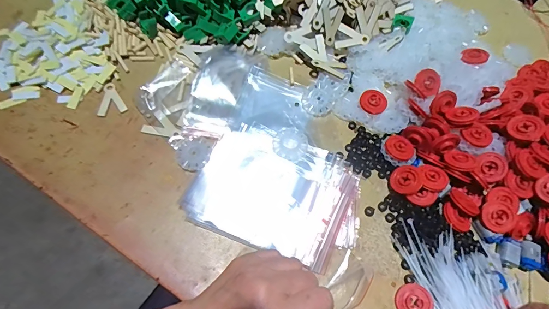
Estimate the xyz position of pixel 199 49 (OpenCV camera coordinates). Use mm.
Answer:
(-94, -131, 396)

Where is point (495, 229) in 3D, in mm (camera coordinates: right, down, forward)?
(227, 77, 326)

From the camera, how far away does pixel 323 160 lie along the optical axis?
35.4cm

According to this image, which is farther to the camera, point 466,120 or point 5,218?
point 5,218

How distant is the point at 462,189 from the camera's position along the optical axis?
355mm

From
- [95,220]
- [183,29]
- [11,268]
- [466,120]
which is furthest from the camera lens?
[11,268]

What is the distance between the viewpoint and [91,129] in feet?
1.17

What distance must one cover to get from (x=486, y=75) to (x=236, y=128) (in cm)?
31.8

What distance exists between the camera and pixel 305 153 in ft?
1.17

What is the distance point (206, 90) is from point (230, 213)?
0.500 ft

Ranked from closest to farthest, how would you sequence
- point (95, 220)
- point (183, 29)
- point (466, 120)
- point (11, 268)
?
1. point (95, 220)
2. point (466, 120)
3. point (183, 29)
4. point (11, 268)

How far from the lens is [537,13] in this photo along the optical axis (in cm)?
48.9

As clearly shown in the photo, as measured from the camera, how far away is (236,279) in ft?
0.86

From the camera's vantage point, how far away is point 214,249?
0.31 m

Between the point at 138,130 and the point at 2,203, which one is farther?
the point at 2,203

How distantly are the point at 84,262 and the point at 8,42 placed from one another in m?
0.74

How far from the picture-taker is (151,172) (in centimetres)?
34.2

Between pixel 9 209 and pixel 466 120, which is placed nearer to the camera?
pixel 466 120

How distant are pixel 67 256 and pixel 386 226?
3.154ft

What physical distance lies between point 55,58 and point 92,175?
165mm

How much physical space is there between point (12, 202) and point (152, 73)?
2.910ft

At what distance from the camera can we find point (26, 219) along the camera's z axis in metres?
0.94

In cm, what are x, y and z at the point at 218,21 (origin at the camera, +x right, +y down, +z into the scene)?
(-7.4, -17.3, 41.5)
